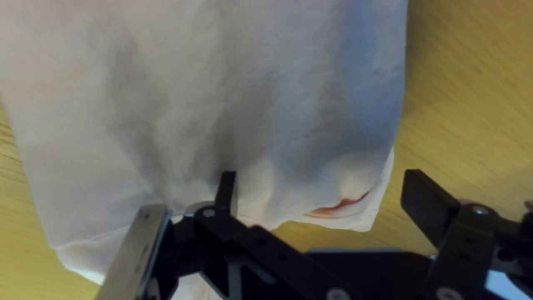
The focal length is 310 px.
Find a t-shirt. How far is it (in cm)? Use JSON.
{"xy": [187, 104], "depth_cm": 15.6}
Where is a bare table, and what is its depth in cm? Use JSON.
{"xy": [470, 104], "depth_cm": 20.6}
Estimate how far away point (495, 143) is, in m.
0.22
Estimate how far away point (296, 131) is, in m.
0.16
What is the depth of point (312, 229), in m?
0.22
